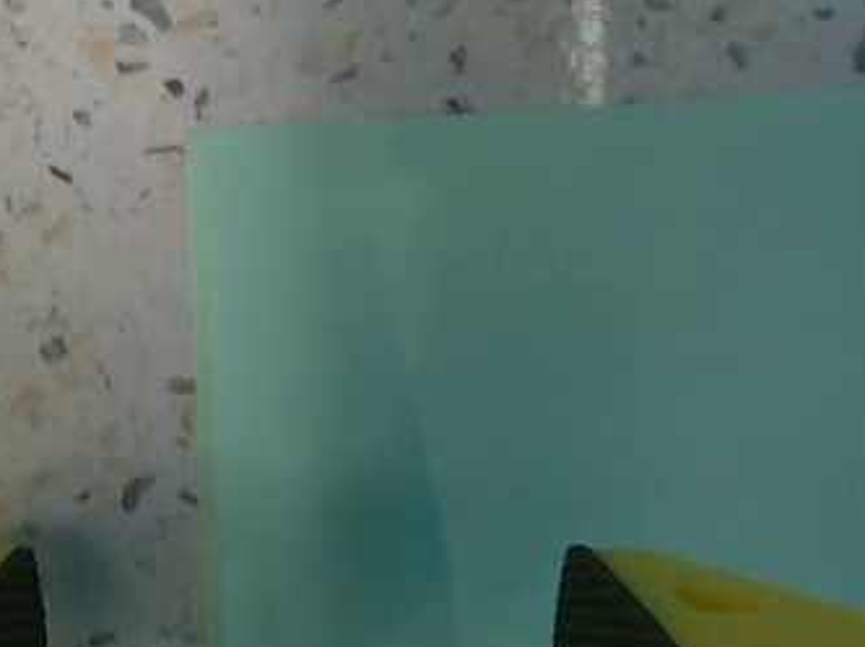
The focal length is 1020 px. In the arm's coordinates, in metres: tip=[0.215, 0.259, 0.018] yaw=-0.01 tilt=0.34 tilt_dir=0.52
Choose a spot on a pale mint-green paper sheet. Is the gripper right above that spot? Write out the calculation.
Pale mint-green paper sheet: pixel (780, 339)
Spot straight below the gripper: (268, 532)
Offset right in the image: about 0.060 m
Offset up in the image: about 0.014 m
Image right, in the arm's axes = (cos(yaw), sin(yaw)) = (cos(-0.01), sin(-0.01)) = (1.000, -0.010)
Image up, in the arm's axes = (-sin(yaw), cos(yaw)) = (0.010, 1.000)
Move = offset right * image right + offset up * image up = 0.060 * (1.000, -0.010) + 0.014 * (0.010, 1.000) = (0.060, 0.013) m
New position = tip + move = (0.215, 0.259) + (0.060, 0.013) = (0.275, 0.272) m
Distance to move = sqrt(0.060^2 + 0.013^2) = 0.061 m
Lined up (within 0.02 m)? 0.061 >= 0.02, so no
